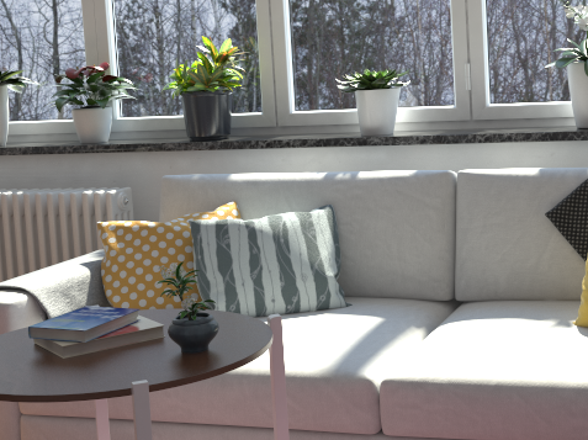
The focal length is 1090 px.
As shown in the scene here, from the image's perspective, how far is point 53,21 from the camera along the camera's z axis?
4525 millimetres

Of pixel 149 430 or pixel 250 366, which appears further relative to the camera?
pixel 250 366

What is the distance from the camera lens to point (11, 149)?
4.35 metres

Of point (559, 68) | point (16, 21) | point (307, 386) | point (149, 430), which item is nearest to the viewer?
point (149, 430)

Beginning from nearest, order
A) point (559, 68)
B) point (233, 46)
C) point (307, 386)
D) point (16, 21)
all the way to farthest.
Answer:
point (307, 386) → point (559, 68) → point (233, 46) → point (16, 21)

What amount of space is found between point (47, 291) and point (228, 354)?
1.30 meters

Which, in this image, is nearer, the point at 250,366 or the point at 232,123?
the point at 250,366

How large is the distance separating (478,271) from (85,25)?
2.02 metres

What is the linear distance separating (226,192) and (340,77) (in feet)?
2.39

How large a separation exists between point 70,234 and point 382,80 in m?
1.30

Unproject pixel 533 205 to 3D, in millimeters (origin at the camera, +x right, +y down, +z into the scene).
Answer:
(718, -43, 3239)

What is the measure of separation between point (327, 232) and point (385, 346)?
0.58 metres

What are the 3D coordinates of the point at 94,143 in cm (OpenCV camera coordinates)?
(-76, -30, 427)

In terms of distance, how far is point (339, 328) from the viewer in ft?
10.1

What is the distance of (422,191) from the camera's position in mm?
3401

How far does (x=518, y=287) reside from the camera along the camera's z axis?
3251mm

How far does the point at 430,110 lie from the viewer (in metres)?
3.92

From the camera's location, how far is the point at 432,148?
3.72 meters

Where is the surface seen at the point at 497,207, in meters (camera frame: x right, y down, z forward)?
(0.62, -0.04, 3.29)

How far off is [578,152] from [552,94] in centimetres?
34

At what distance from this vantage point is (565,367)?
2583mm

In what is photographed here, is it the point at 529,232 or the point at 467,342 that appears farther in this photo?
the point at 529,232

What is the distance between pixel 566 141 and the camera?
3.53 metres
